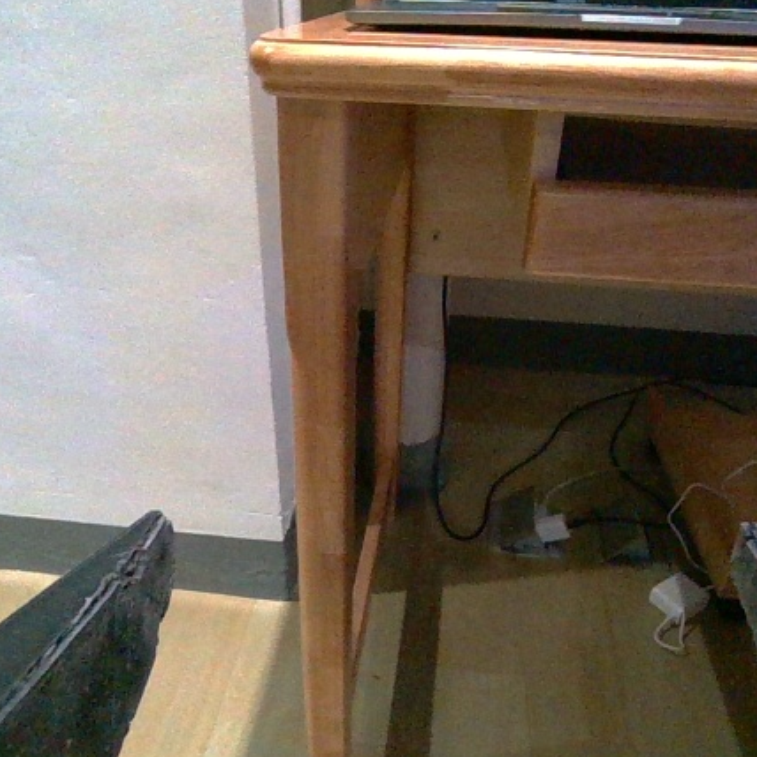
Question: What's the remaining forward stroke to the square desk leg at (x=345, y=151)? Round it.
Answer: 12 in

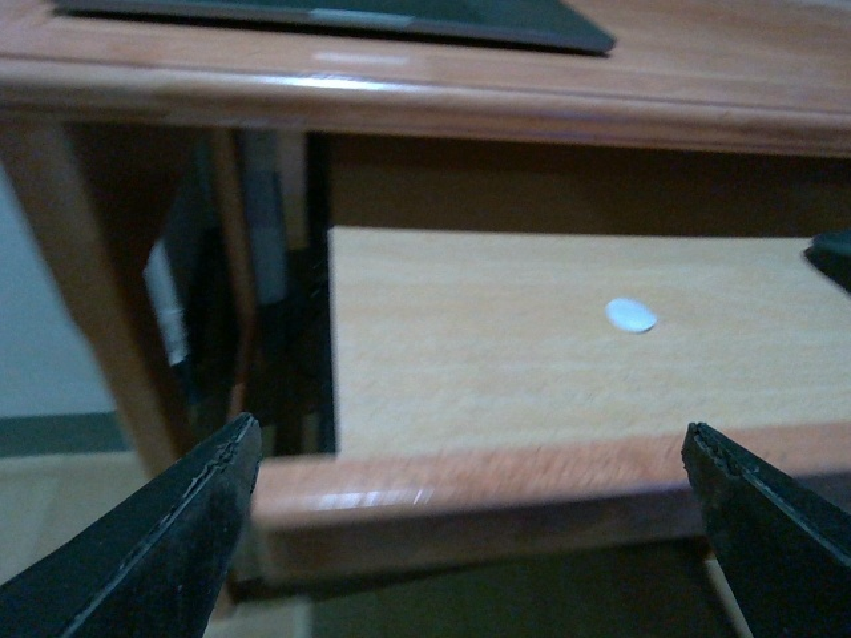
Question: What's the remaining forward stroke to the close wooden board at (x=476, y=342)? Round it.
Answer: 5 in

